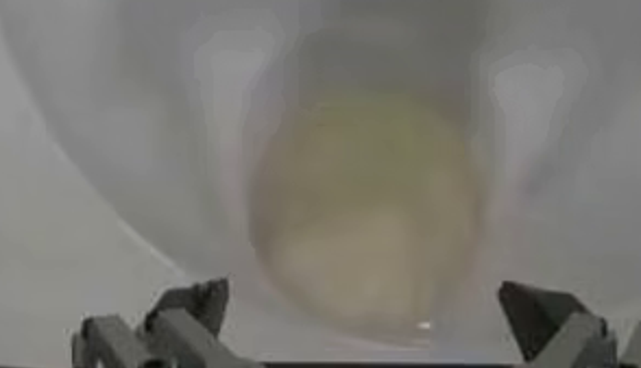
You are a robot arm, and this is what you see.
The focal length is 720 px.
### Give me the range from the camera to the point at 437,77.
about 10.1 in

### Is the point at 254,255 less than 8 in away from where the picture was taken?
no

### What depth does the camera see the point at 404,70 at?
about 10.0 in

### What's the distance between the point at 254,279 and the point at 264,321?
about 0.7 in

### Let me know the depth of the point at 264,321.
about 10.7 in

### Of the two, the point at 589,345 and the point at 254,279, which is closest to the camera?
the point at 589,345

### Camera distance of the point at 589,194?
about 10.2 in

